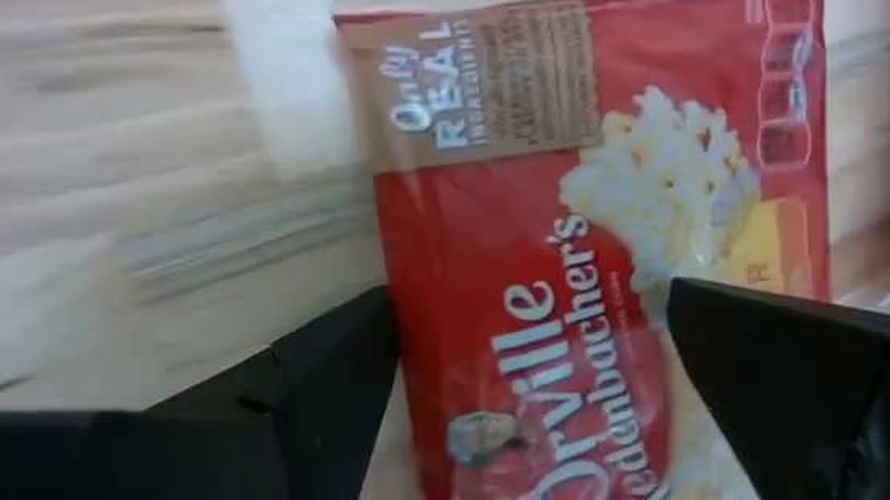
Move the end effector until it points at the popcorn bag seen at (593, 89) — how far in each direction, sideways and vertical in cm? right: 1.0 centimetres and up: 4.4 centimetres
